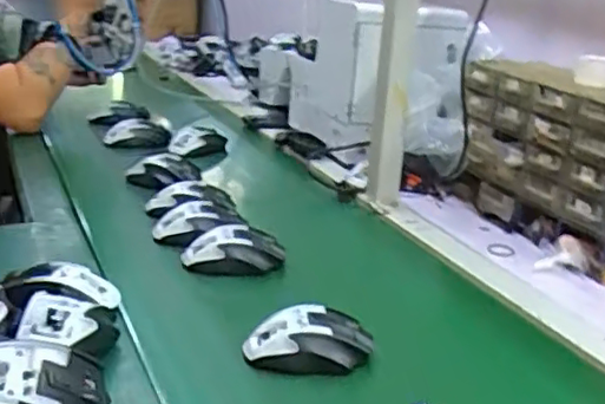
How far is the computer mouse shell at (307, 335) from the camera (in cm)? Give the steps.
Endpoints: (241, 345), (373, 345)
Real span ≈ 12.2 cm
Apparent span = 373 - 241 = 132 px
Focal length ≈ 740 px
Depth = focal length * real span / apparent span = 740 * 12.2 / 132 = 68.4 cm
